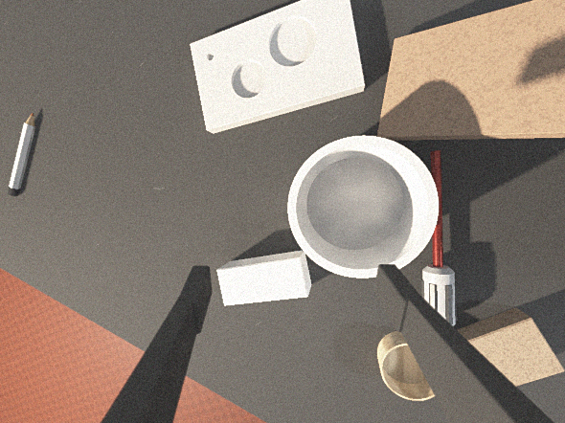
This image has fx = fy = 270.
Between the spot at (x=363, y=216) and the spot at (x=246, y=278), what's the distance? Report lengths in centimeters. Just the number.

9.9

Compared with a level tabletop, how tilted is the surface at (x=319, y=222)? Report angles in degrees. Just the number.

0

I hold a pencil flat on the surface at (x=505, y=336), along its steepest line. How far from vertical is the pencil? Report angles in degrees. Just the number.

90

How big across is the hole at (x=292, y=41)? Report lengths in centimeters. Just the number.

3.5

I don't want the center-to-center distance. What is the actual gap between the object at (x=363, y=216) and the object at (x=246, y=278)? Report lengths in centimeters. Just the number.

1.2

